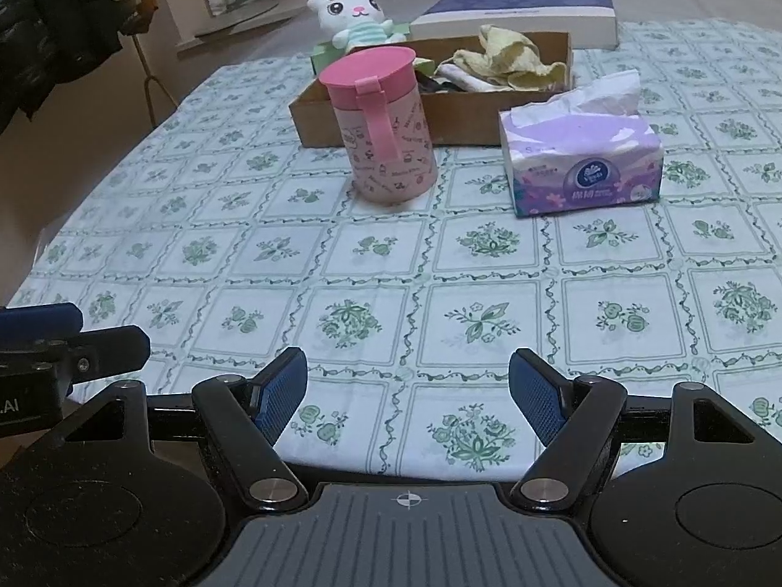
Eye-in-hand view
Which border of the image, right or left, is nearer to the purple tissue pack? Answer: right
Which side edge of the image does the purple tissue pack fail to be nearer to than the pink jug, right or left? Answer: left
